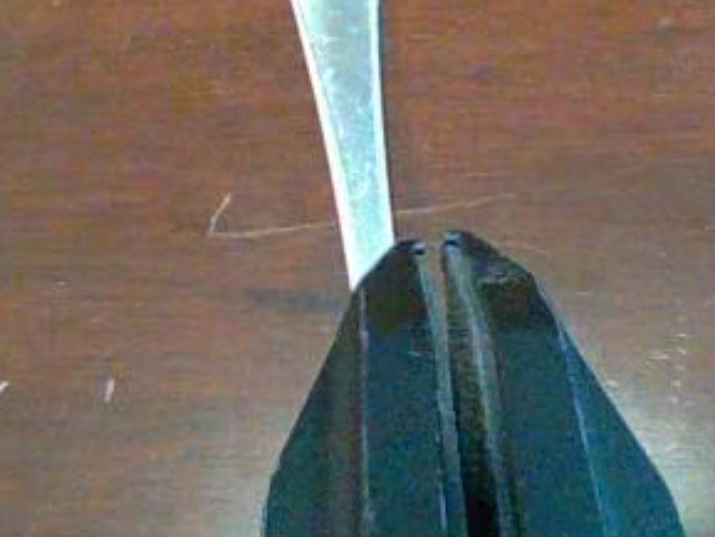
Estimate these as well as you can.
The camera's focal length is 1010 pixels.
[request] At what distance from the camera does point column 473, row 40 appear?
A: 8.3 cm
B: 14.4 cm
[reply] B: 14.4 cm
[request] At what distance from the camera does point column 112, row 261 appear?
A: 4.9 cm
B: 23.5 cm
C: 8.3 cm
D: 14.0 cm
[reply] D: 14.0 cm
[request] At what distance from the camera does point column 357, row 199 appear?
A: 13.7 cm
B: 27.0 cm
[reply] A: 13.7 cm
